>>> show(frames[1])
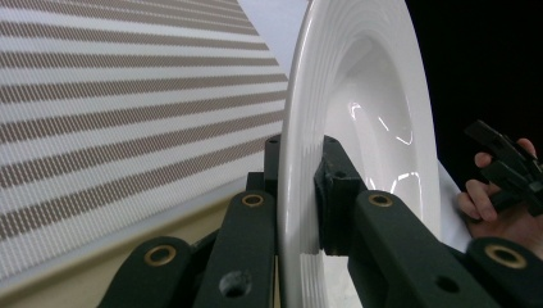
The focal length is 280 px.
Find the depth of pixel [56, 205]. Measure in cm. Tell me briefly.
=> About 13.2 cm.
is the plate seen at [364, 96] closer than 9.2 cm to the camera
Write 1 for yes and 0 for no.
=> 0
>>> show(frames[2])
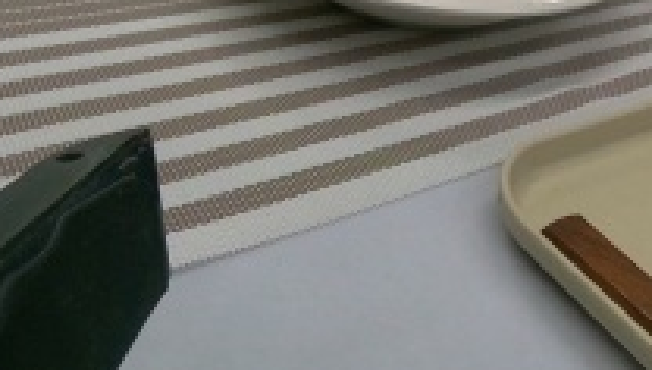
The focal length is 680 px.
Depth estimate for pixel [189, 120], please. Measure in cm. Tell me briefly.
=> 24.6 cm.
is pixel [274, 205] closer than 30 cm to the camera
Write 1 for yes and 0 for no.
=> 1
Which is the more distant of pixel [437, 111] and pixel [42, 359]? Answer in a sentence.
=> Pixel [437, 111] is further.
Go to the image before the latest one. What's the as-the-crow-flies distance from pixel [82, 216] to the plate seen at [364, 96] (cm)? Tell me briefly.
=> Looks like 17.2 cm.
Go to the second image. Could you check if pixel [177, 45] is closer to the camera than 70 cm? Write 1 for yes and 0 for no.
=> 1
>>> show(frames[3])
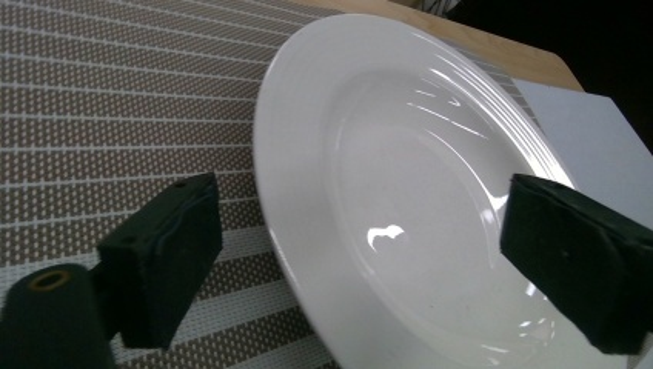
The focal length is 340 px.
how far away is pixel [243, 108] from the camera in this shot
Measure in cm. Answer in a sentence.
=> The camera is 16.0 cm from pixel [243, 108].
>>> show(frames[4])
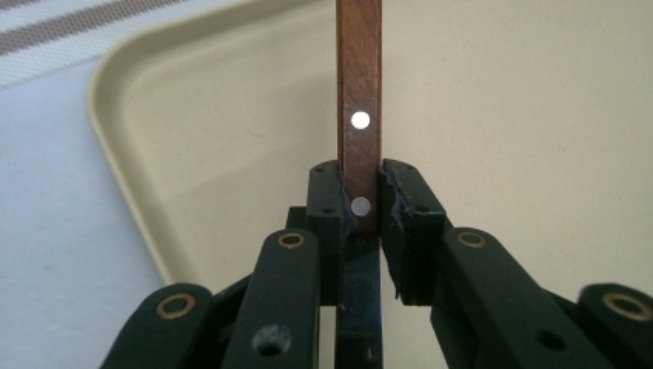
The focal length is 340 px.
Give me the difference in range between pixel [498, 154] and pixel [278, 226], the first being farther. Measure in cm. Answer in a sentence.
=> Pixel [498, 154] is farther by 2.9 cm.
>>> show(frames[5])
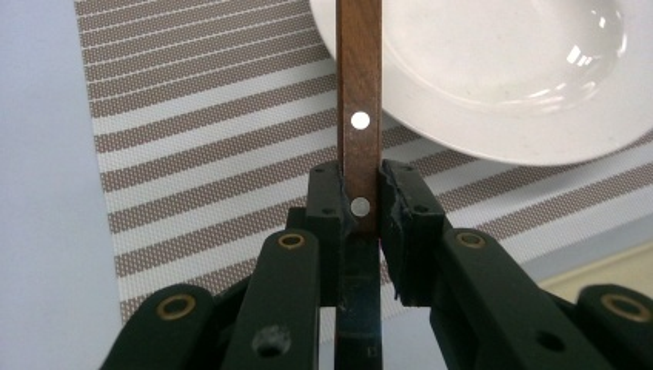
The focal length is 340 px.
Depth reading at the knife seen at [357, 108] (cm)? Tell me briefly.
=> Approximately 9.5 cm.
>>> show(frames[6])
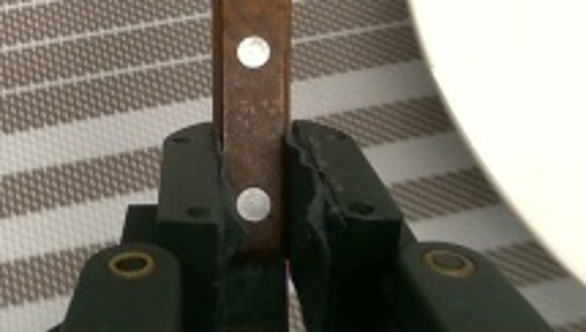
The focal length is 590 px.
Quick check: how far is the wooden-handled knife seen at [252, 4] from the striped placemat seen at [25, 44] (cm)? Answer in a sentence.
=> I'd say 9.4 cm.
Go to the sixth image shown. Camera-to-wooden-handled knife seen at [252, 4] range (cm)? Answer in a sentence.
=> It's roughly 9.5 cm from the lens.
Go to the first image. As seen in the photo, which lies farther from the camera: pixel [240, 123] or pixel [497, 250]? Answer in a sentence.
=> The farther one is pixel [240, 123].
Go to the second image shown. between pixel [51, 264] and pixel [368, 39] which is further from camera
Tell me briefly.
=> Farther: pixel [368, 39]
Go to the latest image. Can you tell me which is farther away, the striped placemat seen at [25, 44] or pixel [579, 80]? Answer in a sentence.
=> The farther one is pixel [579, 80].
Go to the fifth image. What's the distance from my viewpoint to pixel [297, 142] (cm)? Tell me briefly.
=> Estimated at 19.0 cm.
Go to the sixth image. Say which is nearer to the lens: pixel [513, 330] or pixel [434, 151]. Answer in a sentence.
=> That would be pixel [513, 330].
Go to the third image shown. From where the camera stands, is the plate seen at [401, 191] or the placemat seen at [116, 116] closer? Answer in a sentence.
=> The placemat is closest.
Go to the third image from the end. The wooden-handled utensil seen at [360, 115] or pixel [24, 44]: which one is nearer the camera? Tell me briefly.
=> Going with the wooden-handled utensil seen at [360, 115].
